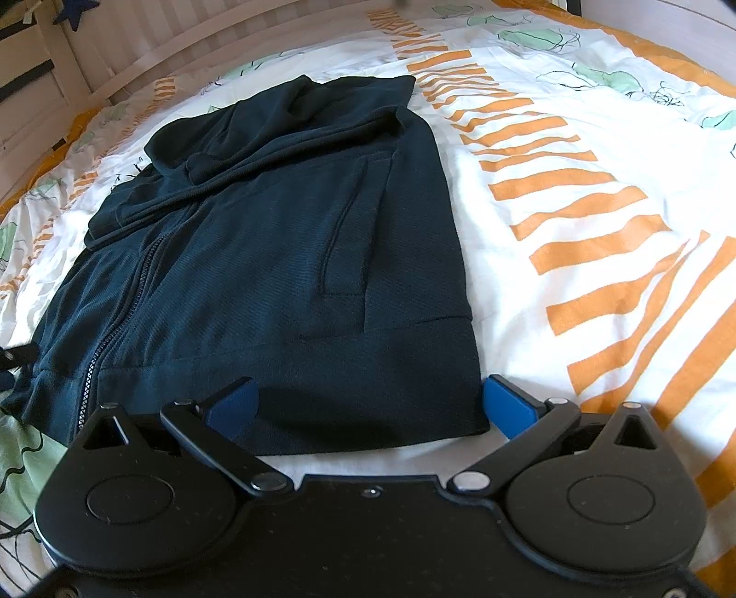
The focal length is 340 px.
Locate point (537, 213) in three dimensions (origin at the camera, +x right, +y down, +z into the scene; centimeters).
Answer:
(9.0, -4.9, 16.9)

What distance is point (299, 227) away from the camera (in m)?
0.20

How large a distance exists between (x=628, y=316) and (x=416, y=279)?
0.327 feet

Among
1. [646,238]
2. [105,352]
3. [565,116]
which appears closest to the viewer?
[646,238]

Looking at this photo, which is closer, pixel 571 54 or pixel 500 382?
pixel 500 382

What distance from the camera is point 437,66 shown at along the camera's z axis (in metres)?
0.38

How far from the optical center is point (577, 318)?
0.13 m

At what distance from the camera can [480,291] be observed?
5.98 inches

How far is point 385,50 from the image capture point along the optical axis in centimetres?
50.4

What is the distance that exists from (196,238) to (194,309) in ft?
0.26

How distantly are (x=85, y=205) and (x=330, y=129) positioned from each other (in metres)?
0.53

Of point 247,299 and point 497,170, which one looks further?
point 497,170

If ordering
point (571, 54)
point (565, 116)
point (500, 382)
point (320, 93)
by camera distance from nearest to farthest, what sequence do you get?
point (500, 382), point (565, 116), point (320, 93), point (571, 54)

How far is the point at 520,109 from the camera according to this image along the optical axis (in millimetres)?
253

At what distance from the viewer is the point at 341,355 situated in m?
0.14

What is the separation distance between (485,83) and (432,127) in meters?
0.14

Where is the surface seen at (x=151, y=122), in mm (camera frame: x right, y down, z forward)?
(-606, -489, 697)

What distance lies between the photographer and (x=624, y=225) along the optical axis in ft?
0.48

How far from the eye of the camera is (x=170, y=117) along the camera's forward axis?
566 millimetres

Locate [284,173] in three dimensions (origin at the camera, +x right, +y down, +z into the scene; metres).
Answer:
(-0.071, -0.103, 0.255)

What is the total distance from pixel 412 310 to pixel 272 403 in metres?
0.07

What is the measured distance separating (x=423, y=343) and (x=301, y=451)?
6.5 centimetres

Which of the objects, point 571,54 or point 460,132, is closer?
point 460,132
